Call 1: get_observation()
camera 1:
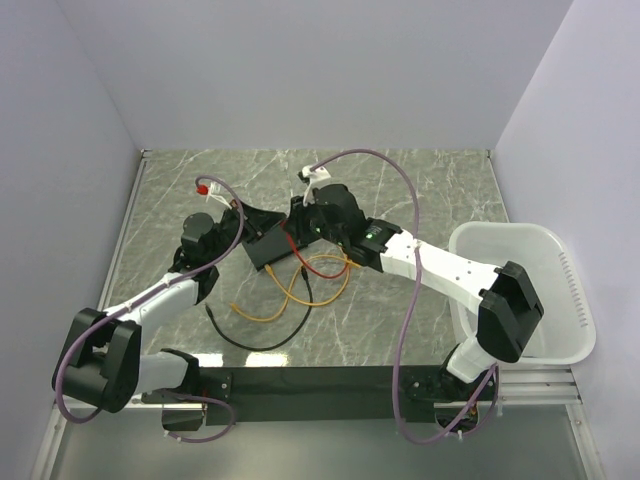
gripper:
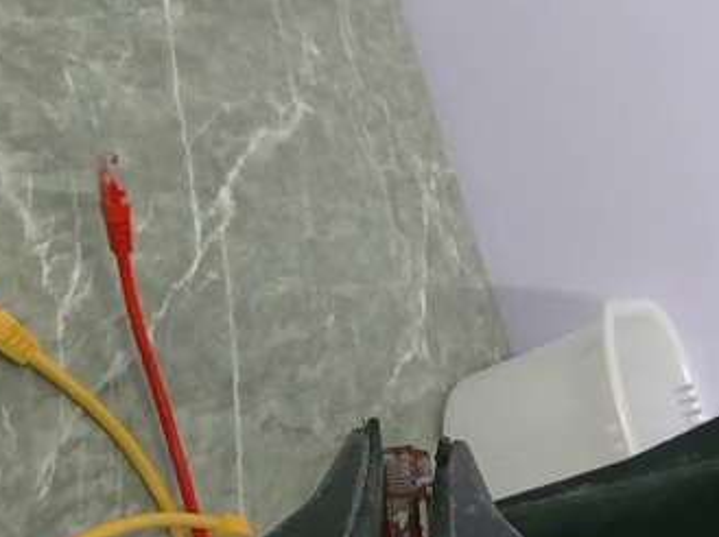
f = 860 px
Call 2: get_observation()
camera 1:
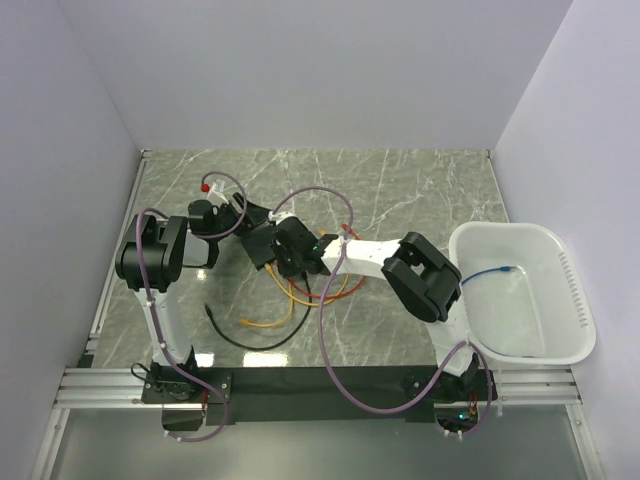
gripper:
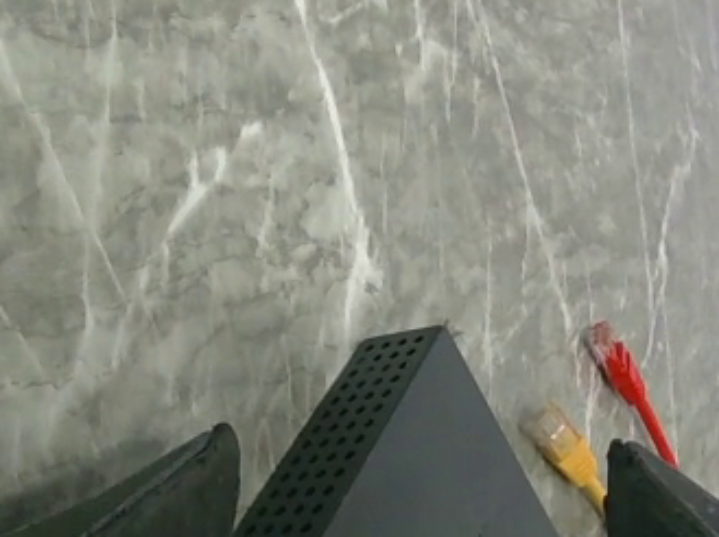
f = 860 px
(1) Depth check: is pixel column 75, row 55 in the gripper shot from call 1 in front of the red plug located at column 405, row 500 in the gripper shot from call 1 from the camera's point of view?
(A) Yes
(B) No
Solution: B
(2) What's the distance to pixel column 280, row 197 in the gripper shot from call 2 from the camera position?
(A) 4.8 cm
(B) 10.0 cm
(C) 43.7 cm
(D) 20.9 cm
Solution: D
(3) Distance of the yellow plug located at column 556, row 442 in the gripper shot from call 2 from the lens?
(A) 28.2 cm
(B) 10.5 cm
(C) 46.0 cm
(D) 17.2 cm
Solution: A
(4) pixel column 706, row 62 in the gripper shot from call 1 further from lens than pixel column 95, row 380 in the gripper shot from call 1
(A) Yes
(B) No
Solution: A
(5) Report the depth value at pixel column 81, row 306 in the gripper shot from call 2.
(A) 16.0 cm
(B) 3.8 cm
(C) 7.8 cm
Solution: A
